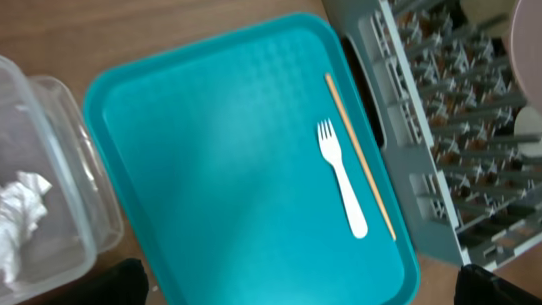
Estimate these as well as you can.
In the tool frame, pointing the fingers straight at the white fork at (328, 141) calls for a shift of 34 mm to the right and 87 mm down.
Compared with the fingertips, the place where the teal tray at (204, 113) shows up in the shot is higher.
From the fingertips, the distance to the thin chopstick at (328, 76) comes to 349 mm.
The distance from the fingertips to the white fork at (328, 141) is 324 mm.
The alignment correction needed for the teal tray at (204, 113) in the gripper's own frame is 113 mm to the left and 45 mm down.
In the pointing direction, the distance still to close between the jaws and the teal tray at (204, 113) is 292 mm.
